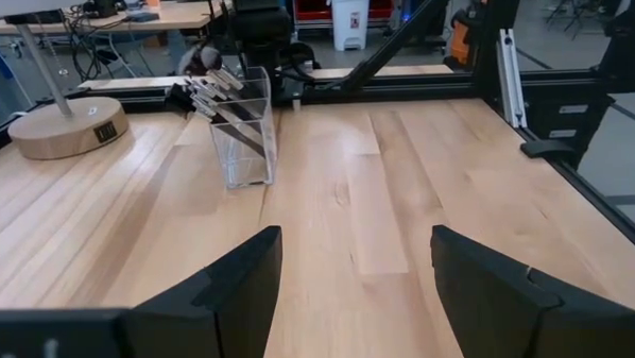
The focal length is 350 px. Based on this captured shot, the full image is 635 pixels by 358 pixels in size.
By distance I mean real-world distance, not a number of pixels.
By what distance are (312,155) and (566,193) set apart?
0.934ft

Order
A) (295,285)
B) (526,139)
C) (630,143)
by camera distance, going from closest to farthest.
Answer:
1. (295,285)
2. (526,139)
3. (630,143)

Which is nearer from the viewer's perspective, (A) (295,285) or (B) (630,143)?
(A) (295,285)

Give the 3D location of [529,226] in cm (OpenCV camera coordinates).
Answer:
(19.9, 4.5, 31.4)

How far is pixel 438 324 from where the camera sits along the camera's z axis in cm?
24.0

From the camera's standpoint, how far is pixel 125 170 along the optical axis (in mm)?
428

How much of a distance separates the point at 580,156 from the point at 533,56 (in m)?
2.884

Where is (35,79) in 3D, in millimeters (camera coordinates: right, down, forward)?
(-2066, -732, 2561)

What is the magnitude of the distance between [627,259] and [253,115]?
37.3cm

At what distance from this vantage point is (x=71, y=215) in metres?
0.361

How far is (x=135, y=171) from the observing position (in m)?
0.425

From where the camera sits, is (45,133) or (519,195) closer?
(519,195)

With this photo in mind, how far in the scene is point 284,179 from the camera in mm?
397

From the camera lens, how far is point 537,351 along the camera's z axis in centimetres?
5.9

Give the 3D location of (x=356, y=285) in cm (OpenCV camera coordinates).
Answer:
(3.1, 8.4, 27.1)

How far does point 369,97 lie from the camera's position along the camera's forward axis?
56.4 centimetres

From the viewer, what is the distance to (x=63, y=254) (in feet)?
1.028

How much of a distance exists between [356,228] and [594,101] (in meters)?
0.515

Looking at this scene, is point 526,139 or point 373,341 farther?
point 526,139

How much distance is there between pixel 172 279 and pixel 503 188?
0.338m

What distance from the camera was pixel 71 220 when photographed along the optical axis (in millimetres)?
353

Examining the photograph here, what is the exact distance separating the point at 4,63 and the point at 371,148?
9.296 ft

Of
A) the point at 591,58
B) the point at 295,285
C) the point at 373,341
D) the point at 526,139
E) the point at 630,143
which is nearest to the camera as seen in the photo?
the point at 373,341
